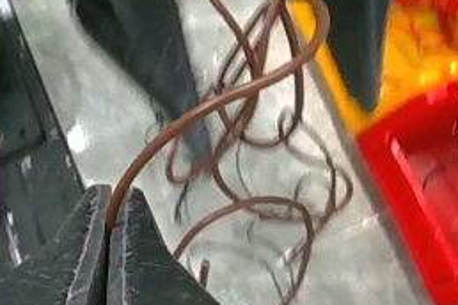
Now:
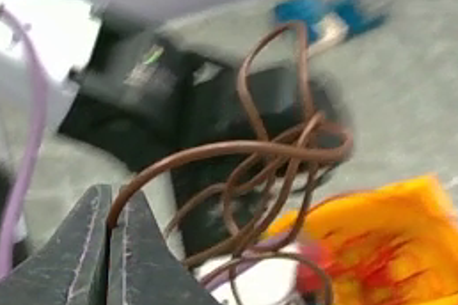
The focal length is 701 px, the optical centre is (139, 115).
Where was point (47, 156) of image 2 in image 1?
out of view
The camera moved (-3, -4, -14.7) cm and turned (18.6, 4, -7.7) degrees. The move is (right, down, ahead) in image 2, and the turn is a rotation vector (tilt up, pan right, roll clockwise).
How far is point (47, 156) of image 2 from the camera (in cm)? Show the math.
Same point in image 1: out of view, so can't triangulate
Depth by eye ~ 78.6 cm
